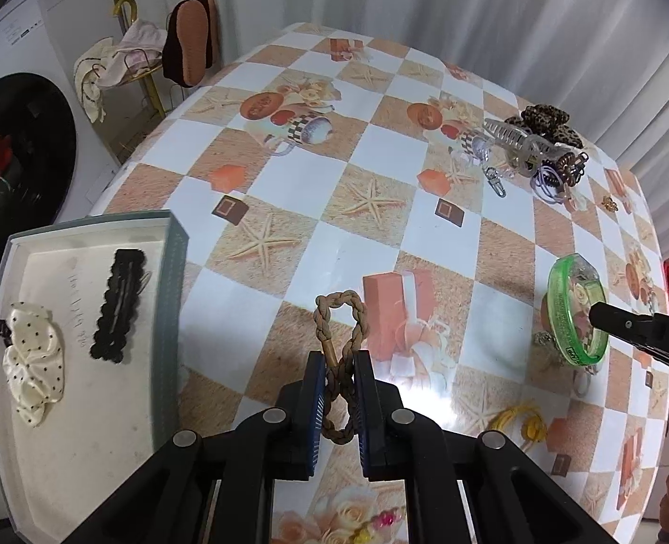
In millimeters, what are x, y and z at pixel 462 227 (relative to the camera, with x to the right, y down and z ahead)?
(108, -38, 228)

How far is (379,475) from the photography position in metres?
0.064

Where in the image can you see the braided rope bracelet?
(342, 334)

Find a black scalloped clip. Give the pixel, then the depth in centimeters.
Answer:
[117,305], 15.8 centimeters

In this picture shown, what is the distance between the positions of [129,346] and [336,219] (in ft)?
0.584

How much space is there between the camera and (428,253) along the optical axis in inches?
8.45

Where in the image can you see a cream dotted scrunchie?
[33, 363]

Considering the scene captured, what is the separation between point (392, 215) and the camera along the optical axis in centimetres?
22.5

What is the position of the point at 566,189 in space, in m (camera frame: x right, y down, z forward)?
(0.273, -0.102, 0.256)

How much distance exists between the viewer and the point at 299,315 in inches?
7.40

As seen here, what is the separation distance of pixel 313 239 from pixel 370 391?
0.451ft

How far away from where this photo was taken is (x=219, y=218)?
209 mm

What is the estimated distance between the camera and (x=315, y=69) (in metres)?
0.303

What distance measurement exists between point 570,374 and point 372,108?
0.328 metres

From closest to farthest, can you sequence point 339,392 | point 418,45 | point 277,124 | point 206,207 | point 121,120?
point 339,392
point 206,207
point 277,124
point 418,45
point 121,120

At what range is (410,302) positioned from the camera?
0.198 m

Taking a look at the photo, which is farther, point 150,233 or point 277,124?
point 277,124

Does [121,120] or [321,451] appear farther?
[121,120]

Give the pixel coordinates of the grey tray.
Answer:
[168,301]

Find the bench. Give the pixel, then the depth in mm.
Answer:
[384, 206], 227 mm

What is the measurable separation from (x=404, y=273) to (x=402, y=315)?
0.031 meters

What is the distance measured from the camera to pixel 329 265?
0.666 ft
